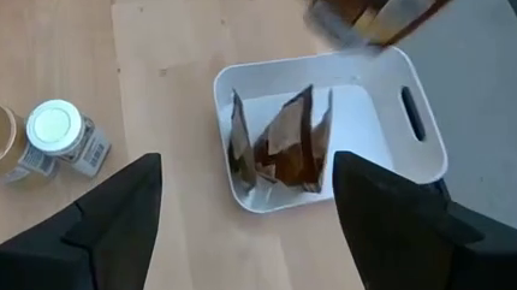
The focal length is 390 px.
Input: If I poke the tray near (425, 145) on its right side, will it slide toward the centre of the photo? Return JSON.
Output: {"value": "yes"}
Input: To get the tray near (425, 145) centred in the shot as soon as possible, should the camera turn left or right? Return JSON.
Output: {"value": "right"}
